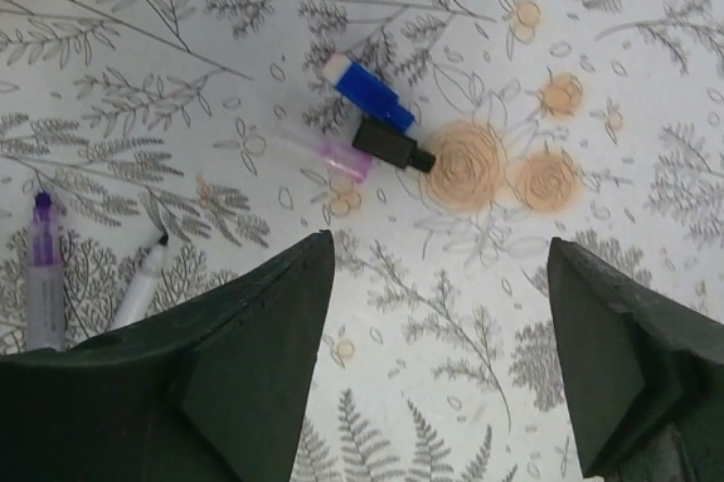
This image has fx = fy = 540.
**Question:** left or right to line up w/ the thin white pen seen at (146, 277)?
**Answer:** From the hand's current position, the thin white pen seen at (146, 277) is to the left.

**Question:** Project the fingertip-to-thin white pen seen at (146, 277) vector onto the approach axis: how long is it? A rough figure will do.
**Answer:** For the fingertips to be even with the thin white pen seen at (146, 277), the arm must advance 22 millimeters.

